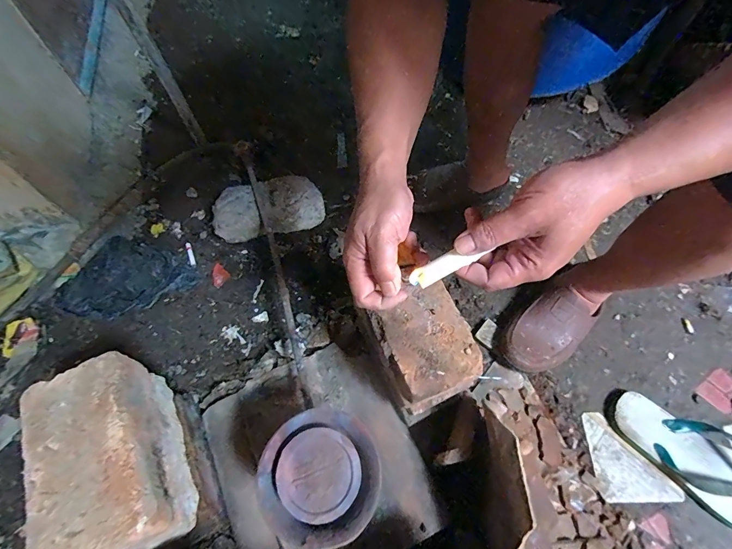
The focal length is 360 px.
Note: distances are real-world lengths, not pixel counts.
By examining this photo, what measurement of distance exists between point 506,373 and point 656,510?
285 mm

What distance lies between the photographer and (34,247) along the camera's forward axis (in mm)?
724

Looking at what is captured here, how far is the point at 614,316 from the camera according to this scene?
70.0cm

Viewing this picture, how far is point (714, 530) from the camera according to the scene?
53.8cm

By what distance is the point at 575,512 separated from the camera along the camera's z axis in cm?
53.2

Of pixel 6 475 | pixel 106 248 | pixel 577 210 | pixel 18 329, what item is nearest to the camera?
pixel 577 210

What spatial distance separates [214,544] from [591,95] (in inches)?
50.58

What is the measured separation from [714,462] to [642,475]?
0.12m

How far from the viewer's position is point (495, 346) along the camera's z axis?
648mm

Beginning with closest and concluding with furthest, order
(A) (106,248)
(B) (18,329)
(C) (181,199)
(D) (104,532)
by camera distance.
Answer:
(D) (104,532) < (B) (18,329) < (A) (106,248) < (C) (181,199)

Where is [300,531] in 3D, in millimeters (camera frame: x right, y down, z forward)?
(-68, 266, 372)

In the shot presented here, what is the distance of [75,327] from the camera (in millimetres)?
618

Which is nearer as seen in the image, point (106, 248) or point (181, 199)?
point (106, 248)

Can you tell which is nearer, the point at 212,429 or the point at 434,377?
the point at 434,377

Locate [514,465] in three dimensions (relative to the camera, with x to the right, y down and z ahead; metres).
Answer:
(0.162, 0.208, 0.391)

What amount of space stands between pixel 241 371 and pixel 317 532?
0.974 ft

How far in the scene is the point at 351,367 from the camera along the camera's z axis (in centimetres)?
59.3

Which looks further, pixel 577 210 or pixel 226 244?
pixel 226 244

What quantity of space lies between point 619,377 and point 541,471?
0.776ft

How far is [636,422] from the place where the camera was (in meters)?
0.59

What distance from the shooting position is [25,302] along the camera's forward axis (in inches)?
25.18

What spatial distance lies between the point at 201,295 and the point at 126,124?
1.842ft

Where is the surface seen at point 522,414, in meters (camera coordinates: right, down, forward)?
(0.257, 0.231, 0.592)
